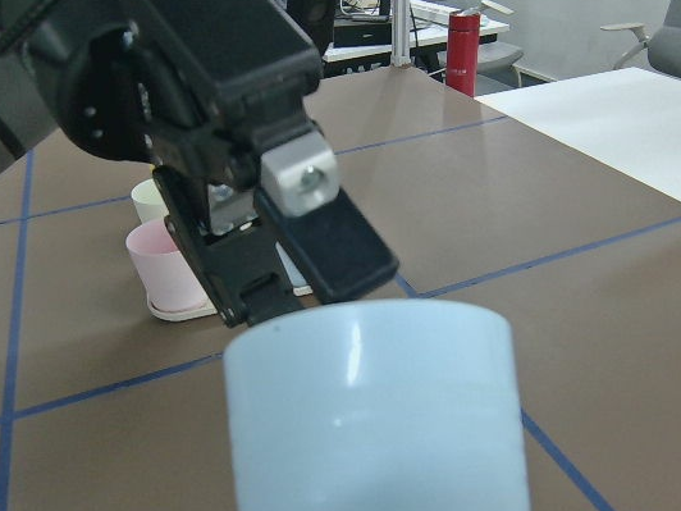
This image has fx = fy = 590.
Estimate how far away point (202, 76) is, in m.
0.174
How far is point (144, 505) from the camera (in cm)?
43.5
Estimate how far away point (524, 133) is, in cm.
98.0
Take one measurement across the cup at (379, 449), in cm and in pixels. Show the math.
Real size ≈ 7.2 cm
Edges: (233, 463), (521, 436)
Size in the image = √((521 − 233)² + (463 − 436)²) = 289 px
